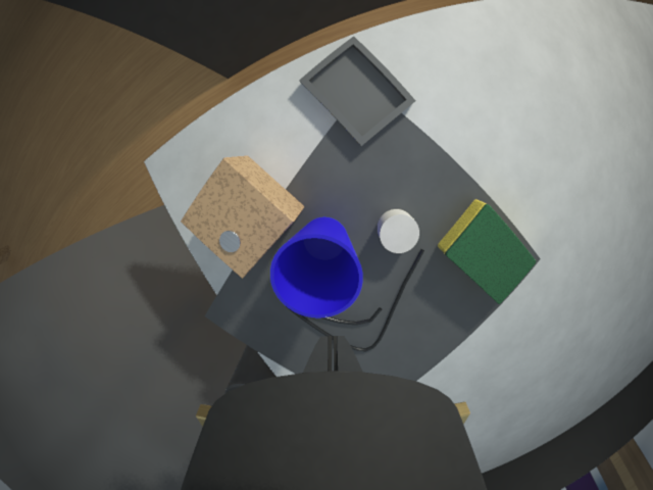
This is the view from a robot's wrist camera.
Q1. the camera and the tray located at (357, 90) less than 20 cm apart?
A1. No.

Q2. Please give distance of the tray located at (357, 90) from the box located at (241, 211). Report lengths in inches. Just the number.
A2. 6.7

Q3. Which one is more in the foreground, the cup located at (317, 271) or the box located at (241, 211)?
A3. box

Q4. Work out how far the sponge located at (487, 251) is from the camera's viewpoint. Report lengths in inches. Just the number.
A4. 10.5

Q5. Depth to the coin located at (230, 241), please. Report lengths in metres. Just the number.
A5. 0.244

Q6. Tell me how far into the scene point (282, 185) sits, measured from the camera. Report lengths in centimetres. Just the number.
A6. 29.2

